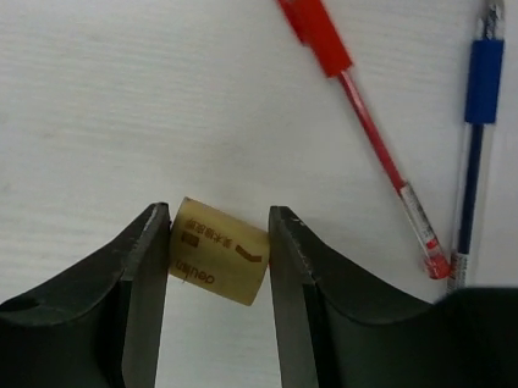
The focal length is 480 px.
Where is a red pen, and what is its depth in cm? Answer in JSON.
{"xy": [302, 5], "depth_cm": 16.2}
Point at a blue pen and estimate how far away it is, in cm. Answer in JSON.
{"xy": [486, 56], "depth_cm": 16.1}
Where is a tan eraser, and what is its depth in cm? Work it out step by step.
Location: (218, 251)
Edges: (203, 286), (232, 217)
Apparent size = √((232 - 203)² + (286 - 217)²) = 75 px
Real size ≈ 2.3 cm
Distance = focal length × real size / apparent size = 480 × 2.3 / 75 = 14.7 cm
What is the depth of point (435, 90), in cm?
16.9
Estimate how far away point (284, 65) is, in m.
0.170
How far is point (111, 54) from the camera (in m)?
0.172
